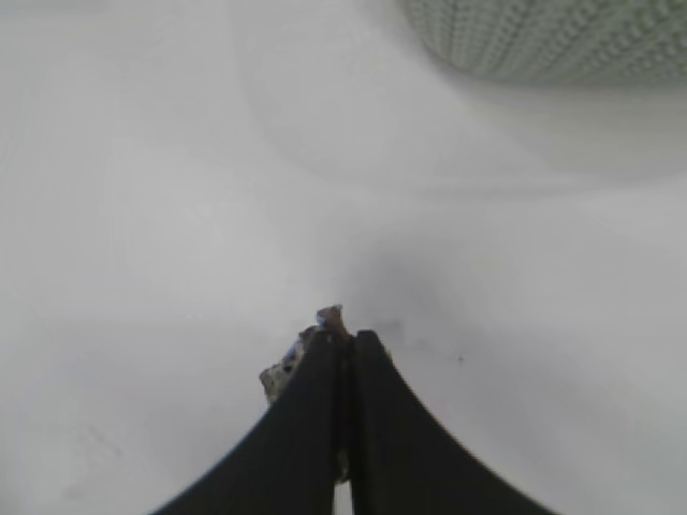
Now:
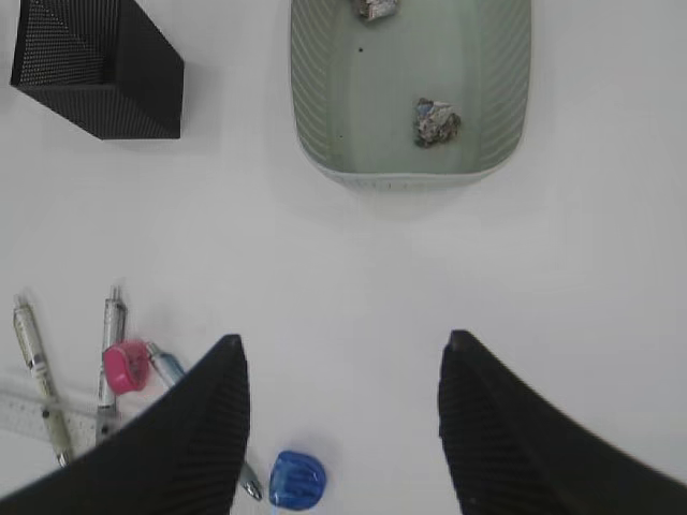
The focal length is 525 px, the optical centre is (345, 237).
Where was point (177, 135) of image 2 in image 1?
out of view
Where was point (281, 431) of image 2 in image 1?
out of view
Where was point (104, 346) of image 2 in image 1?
out of view
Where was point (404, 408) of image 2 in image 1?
out of view
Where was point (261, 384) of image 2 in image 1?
out of view
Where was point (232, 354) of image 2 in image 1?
on the gripper
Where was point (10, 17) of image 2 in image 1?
out of view
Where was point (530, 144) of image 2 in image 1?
out of view
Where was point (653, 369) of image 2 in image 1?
out of view
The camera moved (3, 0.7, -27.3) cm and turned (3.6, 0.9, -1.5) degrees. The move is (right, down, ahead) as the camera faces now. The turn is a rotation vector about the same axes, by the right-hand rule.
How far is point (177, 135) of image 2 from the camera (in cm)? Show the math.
In image 1: out of view, so can't triangulate
Estimated depth ~ 44.4 cm
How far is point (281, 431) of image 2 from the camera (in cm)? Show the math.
In image 1: out of view, so can't triangulate
Estimated depth ~ 40.6 cm
